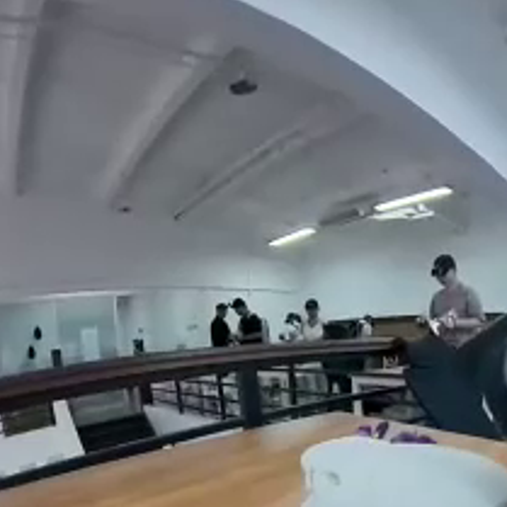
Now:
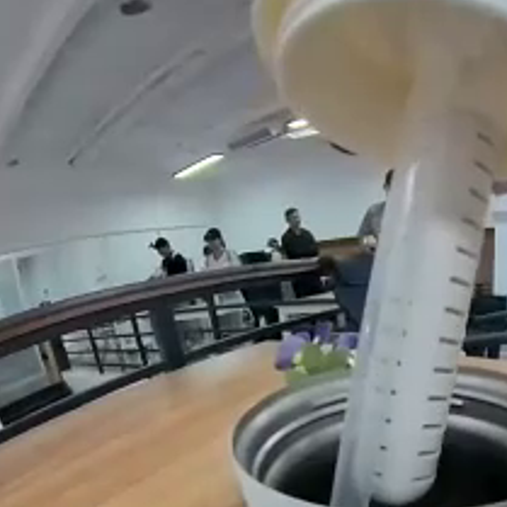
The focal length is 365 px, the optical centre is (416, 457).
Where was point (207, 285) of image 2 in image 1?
[290, 355]
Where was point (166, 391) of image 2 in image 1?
[243, 448]
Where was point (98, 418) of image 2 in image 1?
[178, 462]
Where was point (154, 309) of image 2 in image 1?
[238, 369]
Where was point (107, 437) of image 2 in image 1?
[188, 480]
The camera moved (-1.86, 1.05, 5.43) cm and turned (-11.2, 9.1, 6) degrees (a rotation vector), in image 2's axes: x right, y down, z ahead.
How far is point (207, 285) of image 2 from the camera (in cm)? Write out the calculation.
Match in image 1: (290, 355)
Lens distortion: too large to triangulate
Depth ≈ 94.9 cm
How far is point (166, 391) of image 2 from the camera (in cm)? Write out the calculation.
Match in image 1: (243, 448)
Lens distortion: too large to triangulate
Depth ≈ 67.1 cm
